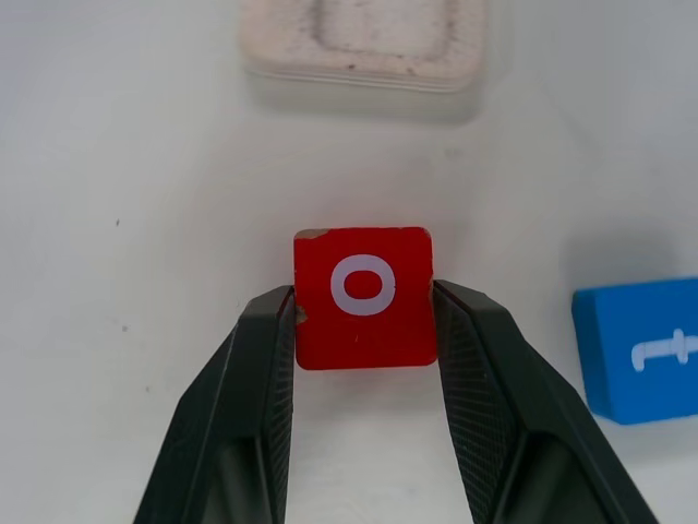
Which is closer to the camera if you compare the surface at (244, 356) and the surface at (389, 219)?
the surface at (244, 356)
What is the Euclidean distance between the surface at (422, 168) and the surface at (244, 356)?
2.5 inches
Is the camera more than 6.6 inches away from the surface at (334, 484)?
no
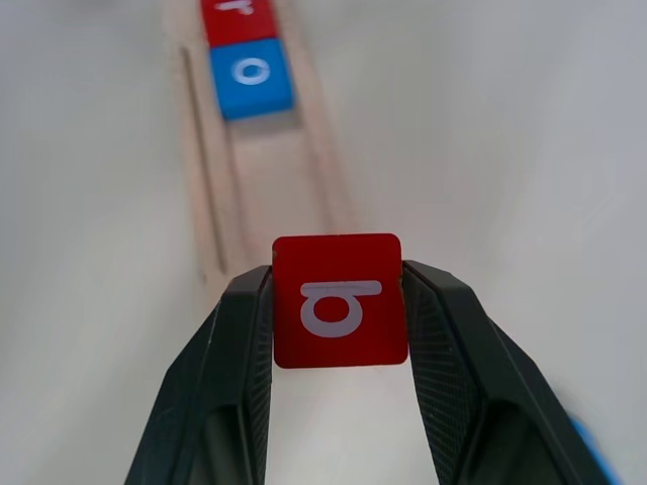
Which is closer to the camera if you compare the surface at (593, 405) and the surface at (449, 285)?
the surface at (449, 285)
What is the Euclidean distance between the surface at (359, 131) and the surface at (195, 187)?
2.8 inches
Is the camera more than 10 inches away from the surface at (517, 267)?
no
